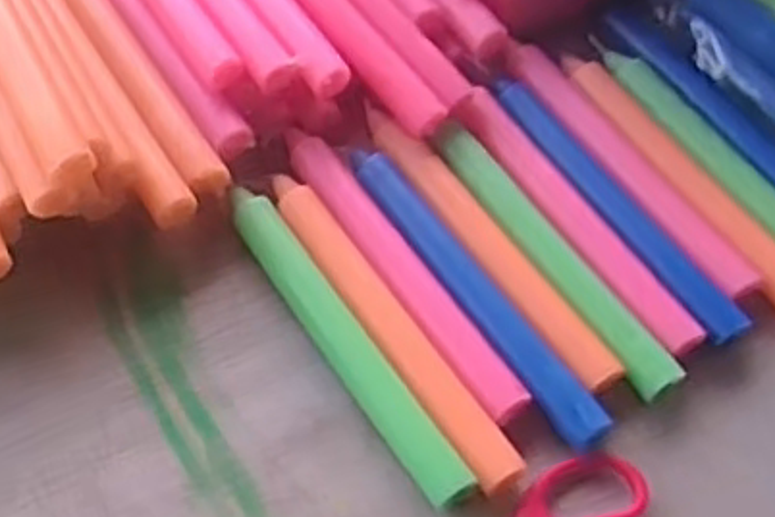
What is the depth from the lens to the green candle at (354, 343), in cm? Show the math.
Opposite edges: (234, 190), (461, 503)
Real span parallel to the image plane ~ 15.8 cm
Span in pixels = sqrt((461 - 234)**2 + (503 - 190)**2) = 387 px
Focal length ~ 1090 px
Distance from the camera = focal length * real span / span in pixels = 1090 * 15.8 / 387 = 44.5 cm
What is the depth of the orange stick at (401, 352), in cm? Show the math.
Opposite edges: (282, 175), (512, 488)
Real span parallel to the image plane ~ 15.9 cm
Span in pixels = sqrt((512 - 282)**2 + (488 - 175)**2) = 388 px
Distance from the camera = focal length * real span / span in pixels = 1090 * 15.9 / 388 = 44.7 cm
